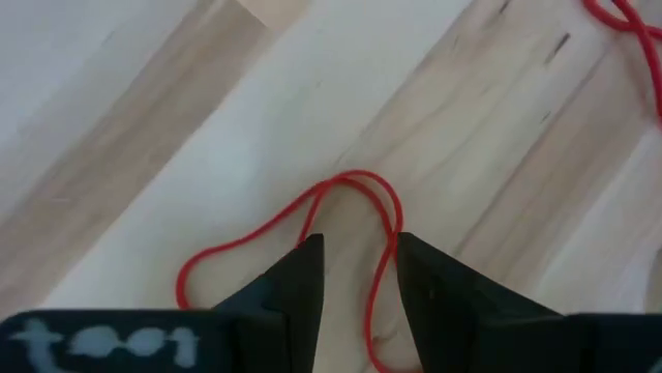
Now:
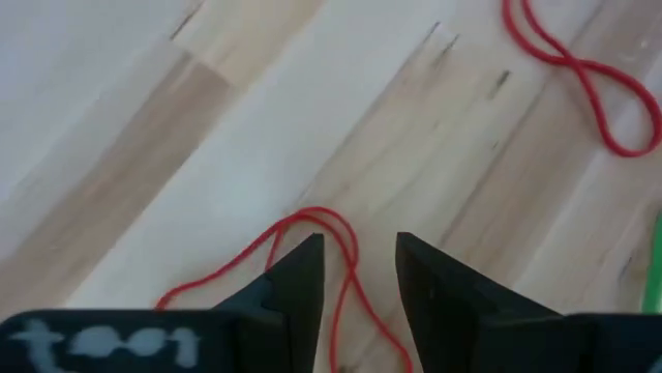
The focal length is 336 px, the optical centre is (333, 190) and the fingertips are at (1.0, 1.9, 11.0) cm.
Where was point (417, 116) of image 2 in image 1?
[469, 78]
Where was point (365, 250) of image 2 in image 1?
[409, 217]
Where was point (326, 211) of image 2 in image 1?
[369, 175]
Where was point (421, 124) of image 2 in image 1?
[473, 87]
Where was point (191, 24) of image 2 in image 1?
out of view
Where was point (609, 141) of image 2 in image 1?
out of view
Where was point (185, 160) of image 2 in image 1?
[212, 111]
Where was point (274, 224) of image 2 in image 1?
[312, 187]
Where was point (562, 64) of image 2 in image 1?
[626, 30]
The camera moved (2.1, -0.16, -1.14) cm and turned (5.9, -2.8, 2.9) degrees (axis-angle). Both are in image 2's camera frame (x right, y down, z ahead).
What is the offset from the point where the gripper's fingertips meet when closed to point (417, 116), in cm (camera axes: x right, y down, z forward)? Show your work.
Same point in image 1: (469, 78)
Lens distortion: small
With the camera's turn undone = (469, 78) rotated by (-5.9, 2.8, -2.9) degrees = (479, 106)
Shift in x = 479 - 417 = 62 px
Pixels from centre = 479 - 333 = 146 px
Depth = (focal length * move right - pixels from centre * move ahead) / shift = (336 * 2.1 - 146 * (-1.14)) / 62 = (705.6 - (-166.44)) / 62 = 872.04 / 62 = 14.1 cm
Right of the camera = (x - centre x) * depth / focal length = (417 - 333) * 14.1 / 336 = 3.5 cm
Down from the camera = (y - centre y) * depth / focal length = (116 - 190) * 14.1 / 336 = -3.1 cm
Offset = (right, down, depth) - fingertips = (3.5, -3.1, 14.1) - (1.0, 1.9, 11.0) = (2.5, -5.0, 3.1) cm
Between the fingers? no
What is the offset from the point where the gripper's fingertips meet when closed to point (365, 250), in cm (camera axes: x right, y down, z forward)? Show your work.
Same point in image 1: (409, 217)
Lens distortion: small
With the camera's turn undone = (409, 217) rotated by (-5.9, 2.8, -2.9) degrees = (430, 248)
Shift in x = 430 - 365 = 65 px
Pixels from centre = 430 - 333 = 97 px
Depth = (focal length * move right - pixels from centre * move ahead) / shift = (336 * 2.1 - 97 * (-1.14)) / 65 = (705.6 - (-110.58)) / 65 = 816.18 / 65 = 12.6 cm
Right of the camera = (x - centre x) * depth / focal length = (365 - 333) * 12.6 / 336 = 1.2 cm
Down from the camera = (y - centre y) * depth / focal length = (250 - 190) * 12.6 / 336 = 2.2 cm
Offset = (right, down, depth) - fingertips = (1.2, 2.2, 12.6) - (1.0, 1.9, 11.0) = (0.2, 0.3, 1.6) cm
Between the fingers? maybe
